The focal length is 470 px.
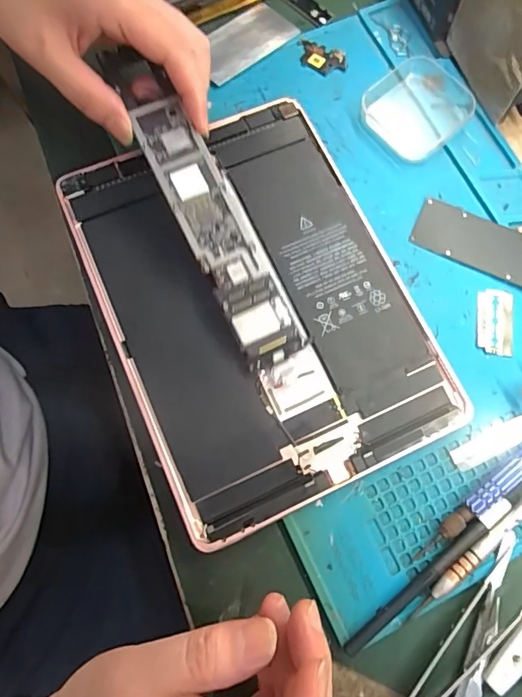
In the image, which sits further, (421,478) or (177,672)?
(421,478)

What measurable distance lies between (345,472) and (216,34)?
1.081 feet

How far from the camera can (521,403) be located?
0.885 ft

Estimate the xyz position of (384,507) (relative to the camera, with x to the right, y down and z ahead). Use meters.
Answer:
(0.070, 0.090, 0.259)

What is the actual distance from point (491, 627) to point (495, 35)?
1.187 feet

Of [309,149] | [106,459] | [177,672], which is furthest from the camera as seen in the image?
[106,459]

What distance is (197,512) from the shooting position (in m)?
0.26

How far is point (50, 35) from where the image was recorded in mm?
265

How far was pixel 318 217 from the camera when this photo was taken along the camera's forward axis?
0.31 m

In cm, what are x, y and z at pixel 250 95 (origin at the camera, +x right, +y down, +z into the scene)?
(-0.6, -18.3, 34.1)

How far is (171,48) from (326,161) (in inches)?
4.48

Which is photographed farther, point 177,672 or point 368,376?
point 368,376

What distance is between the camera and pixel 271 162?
322 mm

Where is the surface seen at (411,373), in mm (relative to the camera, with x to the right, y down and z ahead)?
(91, 15, 276)

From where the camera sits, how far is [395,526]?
0.839 ft

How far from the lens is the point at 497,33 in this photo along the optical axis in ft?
0.98

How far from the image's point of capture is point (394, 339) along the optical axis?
0.28m

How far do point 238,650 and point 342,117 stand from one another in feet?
1.07

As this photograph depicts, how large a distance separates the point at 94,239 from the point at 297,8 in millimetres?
242

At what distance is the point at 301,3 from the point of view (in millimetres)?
364

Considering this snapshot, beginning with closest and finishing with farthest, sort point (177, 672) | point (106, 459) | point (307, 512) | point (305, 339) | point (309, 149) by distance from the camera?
point (177, 672) < point (307, 512) < point (305, 339) < point (309, 149) < point (106, 459)

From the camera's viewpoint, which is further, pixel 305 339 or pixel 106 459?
pixel 106 459

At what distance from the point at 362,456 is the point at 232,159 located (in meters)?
0.21
